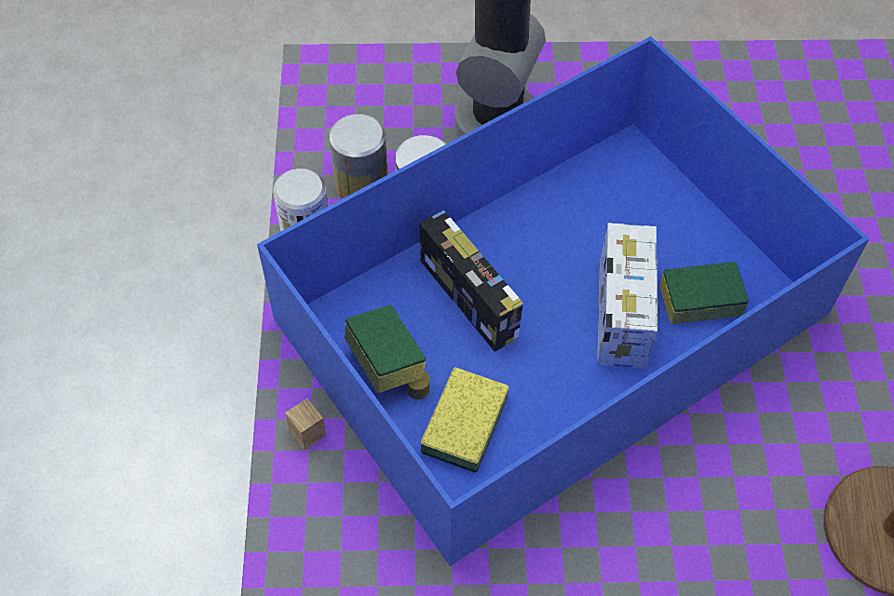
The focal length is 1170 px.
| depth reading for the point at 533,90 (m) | 1.73 |
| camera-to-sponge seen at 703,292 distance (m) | 1.49 |
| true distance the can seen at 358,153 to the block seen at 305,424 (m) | 0.37 |
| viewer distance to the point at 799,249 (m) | 1.50 |
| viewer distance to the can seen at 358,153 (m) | 1.52 |
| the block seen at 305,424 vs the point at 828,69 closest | block seen at 305,424 |
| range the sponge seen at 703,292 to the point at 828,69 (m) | 0.49 |
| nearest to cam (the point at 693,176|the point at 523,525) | point at 523,525 |
